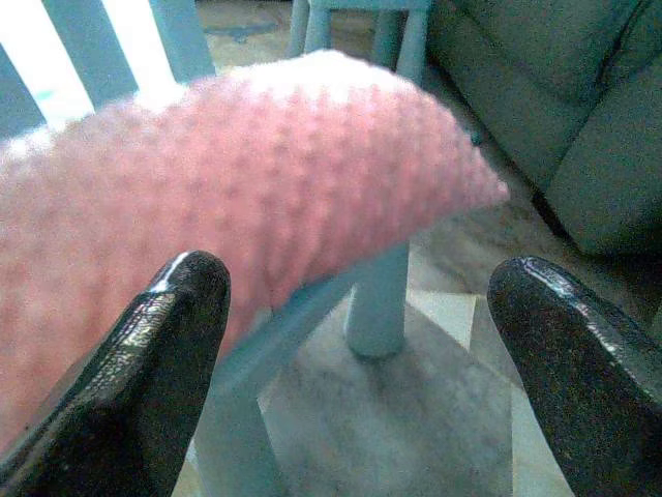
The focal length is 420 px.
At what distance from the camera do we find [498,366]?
61.1 cm

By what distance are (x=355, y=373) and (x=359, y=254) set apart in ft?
1.18

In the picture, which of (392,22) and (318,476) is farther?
(392,22)

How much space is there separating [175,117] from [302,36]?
100.6 centimetres

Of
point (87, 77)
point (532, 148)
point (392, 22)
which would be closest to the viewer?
point (87, 77)

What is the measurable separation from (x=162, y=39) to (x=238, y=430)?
376 millimetres

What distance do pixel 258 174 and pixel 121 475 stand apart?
0.19m

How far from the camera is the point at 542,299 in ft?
0.27

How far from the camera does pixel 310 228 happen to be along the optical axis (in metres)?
0.24

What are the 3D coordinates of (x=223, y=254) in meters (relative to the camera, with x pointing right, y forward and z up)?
(-0.057, 0.214, -0.002)

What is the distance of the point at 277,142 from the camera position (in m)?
0.25

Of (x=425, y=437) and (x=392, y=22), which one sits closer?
(x=425, y=437)

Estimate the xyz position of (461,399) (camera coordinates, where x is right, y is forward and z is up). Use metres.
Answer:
(0.173, 0.570, -0.204)

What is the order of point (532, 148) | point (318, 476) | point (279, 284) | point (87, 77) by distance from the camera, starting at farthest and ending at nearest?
1. point (532, 148)
2. point (318, 476)
3. point (87, 77)
4. point (279, 284)

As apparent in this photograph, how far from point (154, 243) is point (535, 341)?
174 millimetres

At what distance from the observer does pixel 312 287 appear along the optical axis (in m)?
0.29

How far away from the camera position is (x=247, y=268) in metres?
0.22

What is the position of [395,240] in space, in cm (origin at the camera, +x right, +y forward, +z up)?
(4.2, 28.9, 0.6)

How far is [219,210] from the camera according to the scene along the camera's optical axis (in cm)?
21.8

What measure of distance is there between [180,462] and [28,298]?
0.15 metres

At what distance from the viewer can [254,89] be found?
28.5 cm

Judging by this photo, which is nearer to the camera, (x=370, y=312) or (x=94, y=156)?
(x=94, y=156)

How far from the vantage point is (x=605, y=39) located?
0.58 meters
